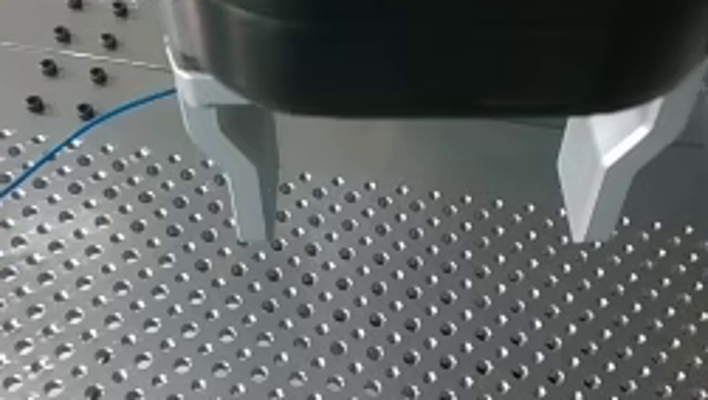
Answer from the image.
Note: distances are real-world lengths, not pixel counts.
Euclidean distance the point at (385, 198) to the point at (627, 387) = 17.4cm.
estimated depth of the point at (362, 142) = 54.2cm.
measured depth of the point at (700, 398) = 47.3cm.
the point at (198, 221) camera range = 49.4cm.
camera-to-point at (286, 367) distance = 45.2cm.
the point at (700, 398) / the point at (638, 359) distance = 3.8cm.
camera depth of the point at (627, 387) = 47.4cm.
